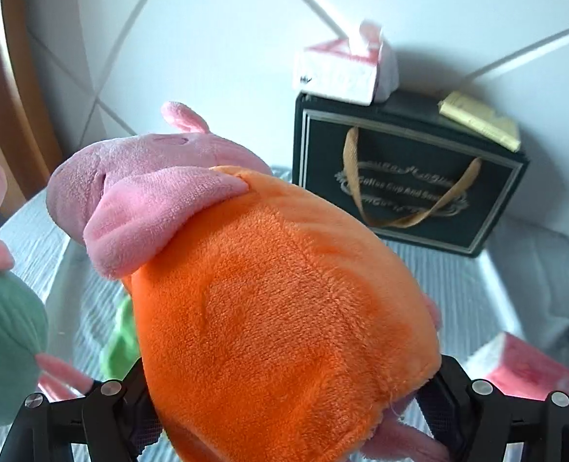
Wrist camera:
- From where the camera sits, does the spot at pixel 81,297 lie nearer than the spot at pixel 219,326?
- No.
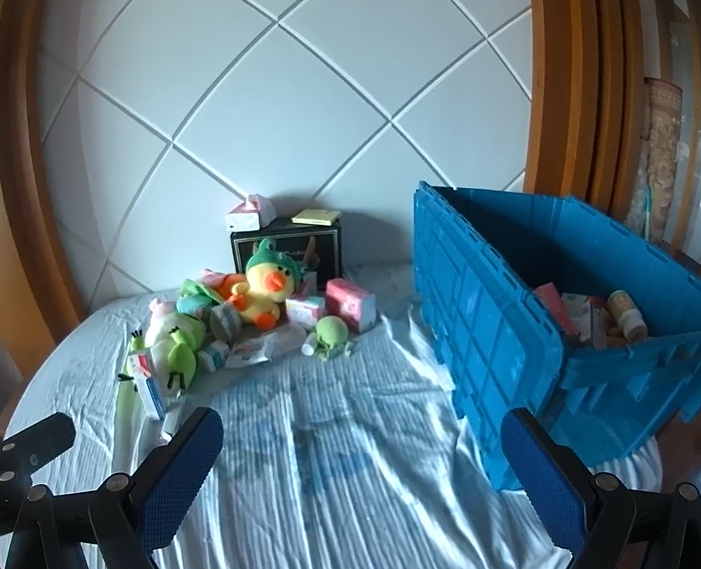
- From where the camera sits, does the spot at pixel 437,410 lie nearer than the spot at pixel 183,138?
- Yes.
